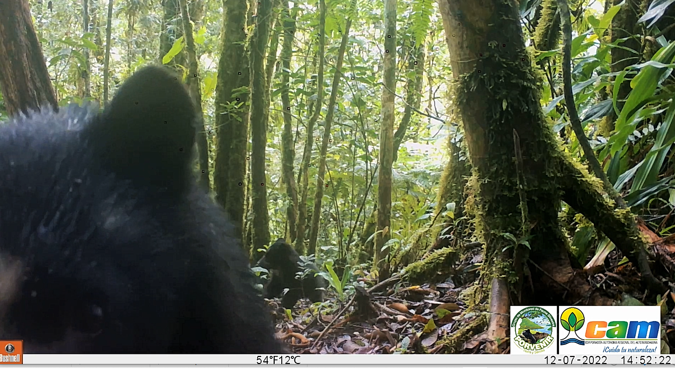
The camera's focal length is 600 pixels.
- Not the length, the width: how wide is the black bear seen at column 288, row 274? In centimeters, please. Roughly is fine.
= 39
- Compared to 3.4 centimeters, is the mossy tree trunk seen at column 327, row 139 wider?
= yep
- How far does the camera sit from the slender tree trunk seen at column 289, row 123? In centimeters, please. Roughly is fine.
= 408
